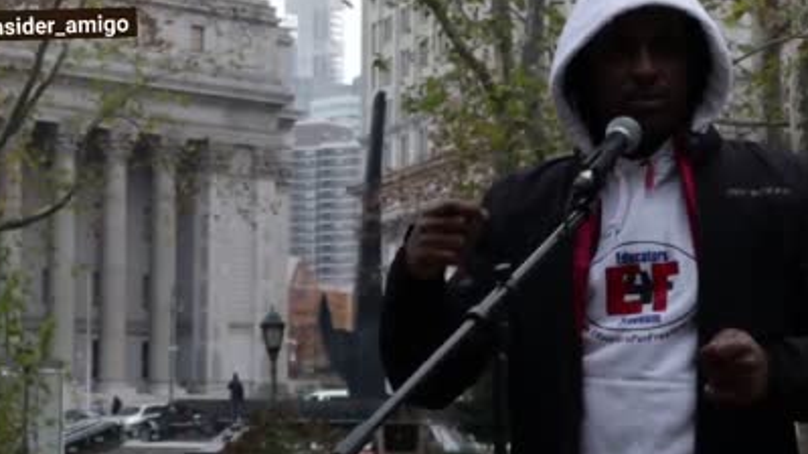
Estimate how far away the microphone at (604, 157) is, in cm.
304.7
